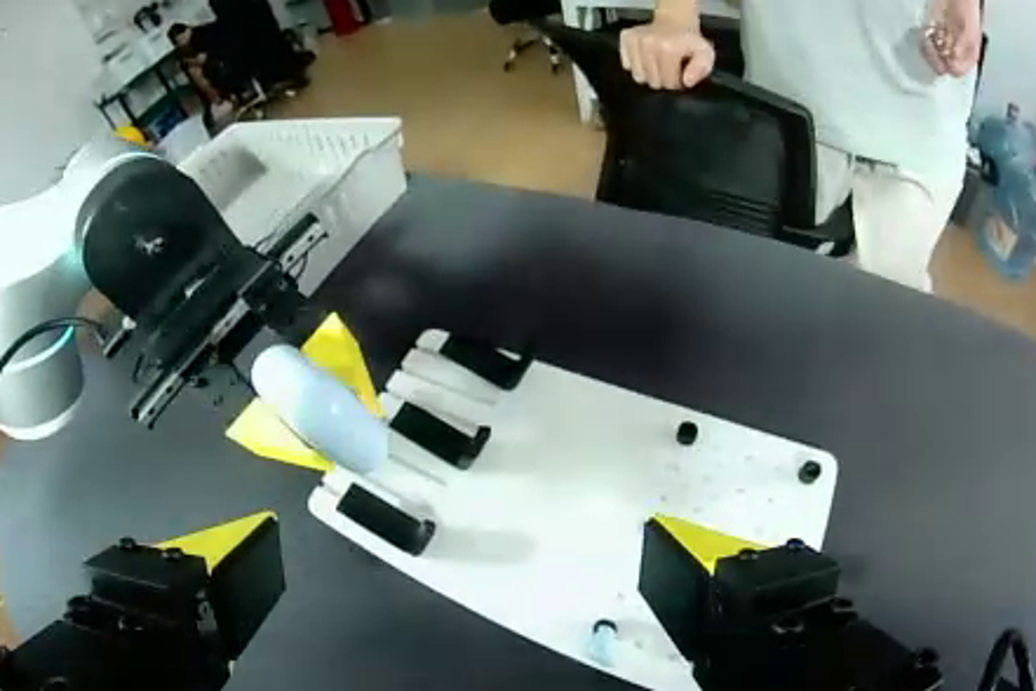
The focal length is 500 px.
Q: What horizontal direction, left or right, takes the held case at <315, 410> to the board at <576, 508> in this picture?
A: right
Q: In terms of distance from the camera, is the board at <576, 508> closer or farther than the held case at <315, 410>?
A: farther
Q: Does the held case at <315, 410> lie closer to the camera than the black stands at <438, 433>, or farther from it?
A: closer
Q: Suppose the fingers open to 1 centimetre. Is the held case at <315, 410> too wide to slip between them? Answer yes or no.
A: Yes
